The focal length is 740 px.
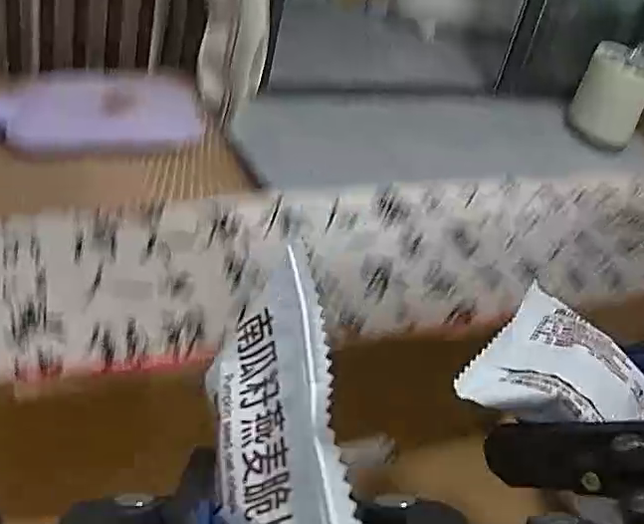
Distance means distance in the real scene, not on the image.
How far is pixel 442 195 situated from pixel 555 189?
0.088 metres

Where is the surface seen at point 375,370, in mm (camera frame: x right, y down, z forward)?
(17, 33, 229)

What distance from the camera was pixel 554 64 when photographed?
7.939 ft

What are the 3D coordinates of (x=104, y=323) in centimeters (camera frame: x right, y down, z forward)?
(-8.8, 2.4, 29.0)

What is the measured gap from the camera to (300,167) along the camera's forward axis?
177.7cm

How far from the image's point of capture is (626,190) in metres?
0.475

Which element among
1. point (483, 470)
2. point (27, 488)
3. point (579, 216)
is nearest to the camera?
point (27, 488)

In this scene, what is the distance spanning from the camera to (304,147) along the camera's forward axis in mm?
1844

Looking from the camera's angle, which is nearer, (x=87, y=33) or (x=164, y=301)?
(x=164, y=301)

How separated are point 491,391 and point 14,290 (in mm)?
205

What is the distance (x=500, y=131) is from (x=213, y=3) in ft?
4.374

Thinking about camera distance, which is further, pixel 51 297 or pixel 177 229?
pixel 177 229

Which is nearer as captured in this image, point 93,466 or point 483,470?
point 93,466

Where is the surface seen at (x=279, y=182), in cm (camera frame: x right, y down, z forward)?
(-9.7, -18.2, 170.0)

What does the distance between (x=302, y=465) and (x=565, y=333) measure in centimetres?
10.7

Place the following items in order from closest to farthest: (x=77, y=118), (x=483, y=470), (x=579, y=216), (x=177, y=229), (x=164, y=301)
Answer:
(x=483, y=470) < (x=164, y=301) < (x=177, y=229) < (x=579, y=216) < (x=77, y=118)

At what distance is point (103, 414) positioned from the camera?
19.4cm

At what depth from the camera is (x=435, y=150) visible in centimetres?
198.7

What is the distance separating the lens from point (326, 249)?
35.7cm

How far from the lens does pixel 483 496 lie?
0.860 ft

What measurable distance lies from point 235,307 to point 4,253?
4.12 inches

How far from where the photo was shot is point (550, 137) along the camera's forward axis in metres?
2.223

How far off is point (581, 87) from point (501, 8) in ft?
1.932
